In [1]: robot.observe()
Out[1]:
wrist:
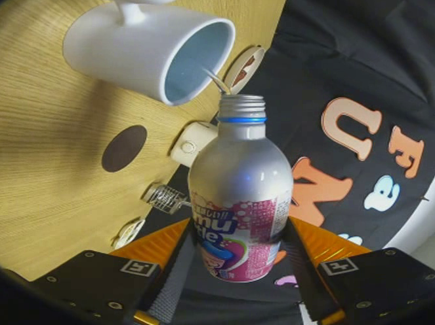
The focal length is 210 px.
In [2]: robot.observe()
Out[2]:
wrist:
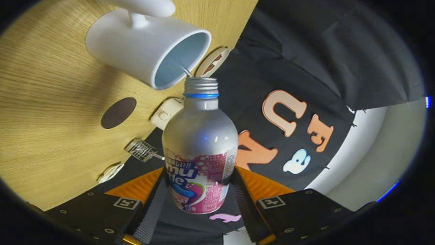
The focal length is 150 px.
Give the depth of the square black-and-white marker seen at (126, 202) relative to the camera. 0.068m
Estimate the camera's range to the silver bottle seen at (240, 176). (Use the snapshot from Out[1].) 0.106m
